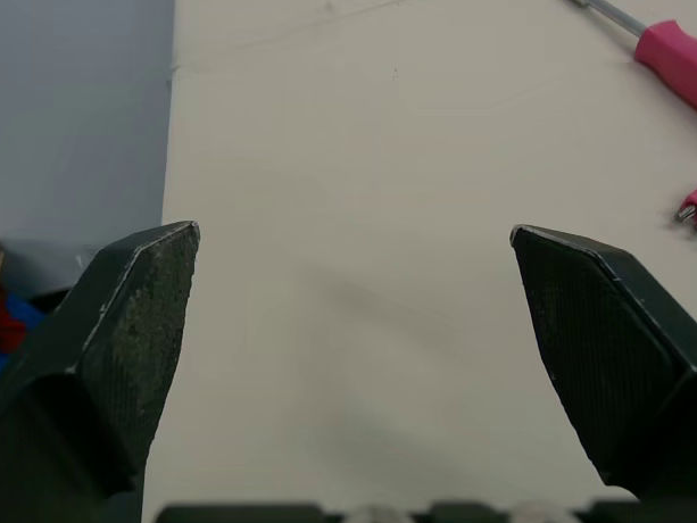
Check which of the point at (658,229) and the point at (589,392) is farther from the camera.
The point at (658,229)
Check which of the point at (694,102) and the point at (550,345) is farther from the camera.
The point at (694,102)
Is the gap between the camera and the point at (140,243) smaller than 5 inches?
Yes
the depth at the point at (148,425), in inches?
2.7 inches
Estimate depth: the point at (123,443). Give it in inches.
2.4 inches
